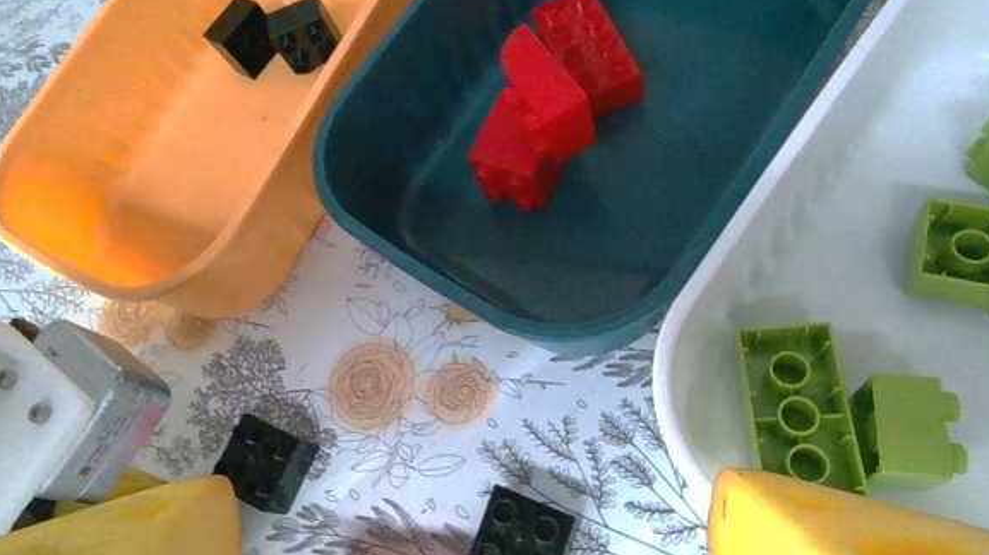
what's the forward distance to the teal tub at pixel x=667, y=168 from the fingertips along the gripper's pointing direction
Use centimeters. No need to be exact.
22
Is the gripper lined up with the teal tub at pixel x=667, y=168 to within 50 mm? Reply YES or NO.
NO
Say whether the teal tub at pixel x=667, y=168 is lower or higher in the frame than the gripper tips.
higher
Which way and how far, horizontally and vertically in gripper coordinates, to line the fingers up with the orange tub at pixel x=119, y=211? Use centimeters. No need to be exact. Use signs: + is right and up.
(-20, -7)
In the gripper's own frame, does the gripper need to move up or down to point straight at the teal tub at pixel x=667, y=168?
down
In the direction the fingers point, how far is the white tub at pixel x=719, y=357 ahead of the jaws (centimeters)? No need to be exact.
14
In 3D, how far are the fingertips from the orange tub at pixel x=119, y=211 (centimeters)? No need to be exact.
35
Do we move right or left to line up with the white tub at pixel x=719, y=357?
right
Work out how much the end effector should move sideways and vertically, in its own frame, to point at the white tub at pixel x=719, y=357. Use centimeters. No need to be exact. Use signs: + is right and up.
(10, -7)
